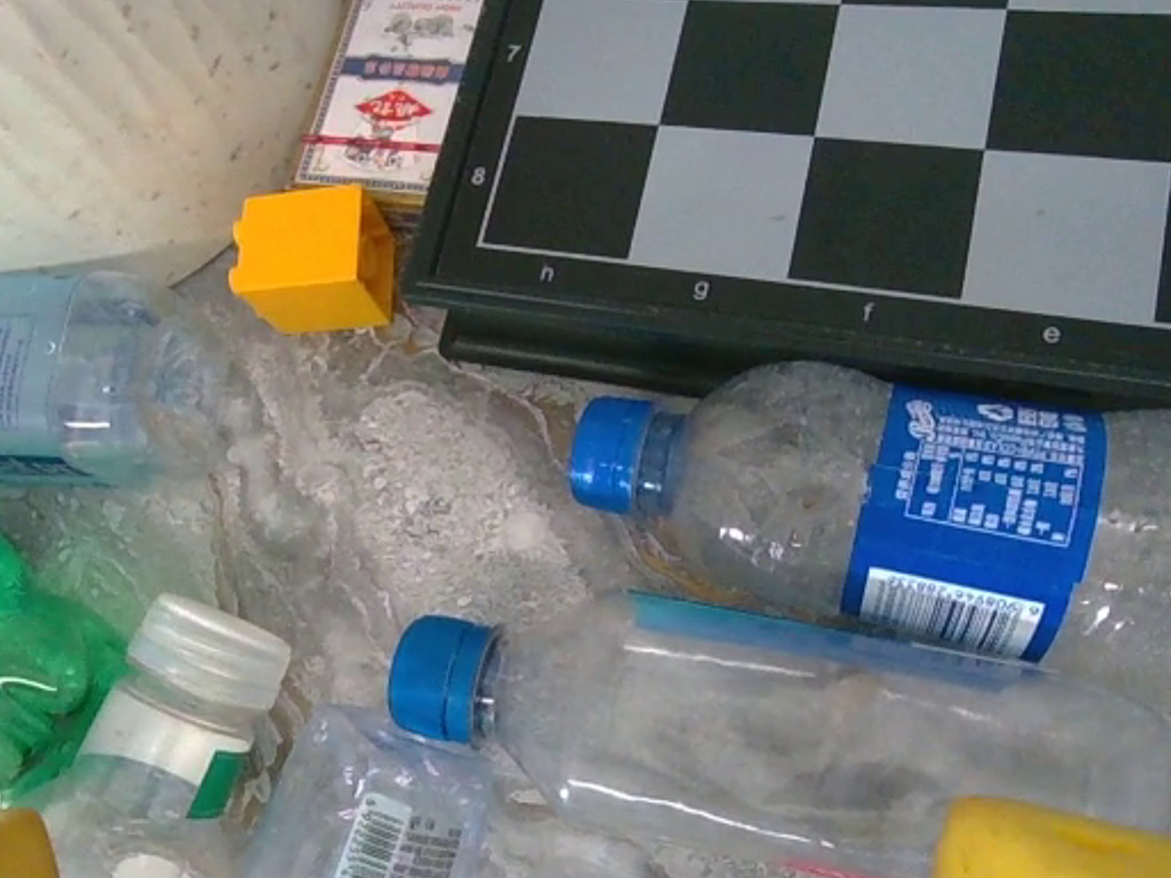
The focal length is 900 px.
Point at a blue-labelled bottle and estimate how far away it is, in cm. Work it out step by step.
Pixel: (730, 732)
Edge pixels: (391, 673), (1170, 810)
Apparent size = √((1170 - 391)² + (810 - 673)²) = 791 px
Physical size ≈ 16.0 cm
Depth = focal length · physical size / apparent size = 900 · 16.0 / 791 = 18.2 cm
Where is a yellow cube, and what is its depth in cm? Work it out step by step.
Pixel: (314, 268)
Edge pixels: (306, 191), (317, 330)
Apparent size = √((317 - 306)² + (330 - 191)²) = 139 px
Physical size ≈ 4.2 cm
Depth = focal length · physical size / apparent size = 900 · 4.2 / 139 = 27.2 cm
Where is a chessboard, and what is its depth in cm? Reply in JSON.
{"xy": [899, 168], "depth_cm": 21.8}
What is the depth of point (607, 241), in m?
0.231
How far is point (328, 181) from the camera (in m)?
0.282
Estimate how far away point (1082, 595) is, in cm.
17.3
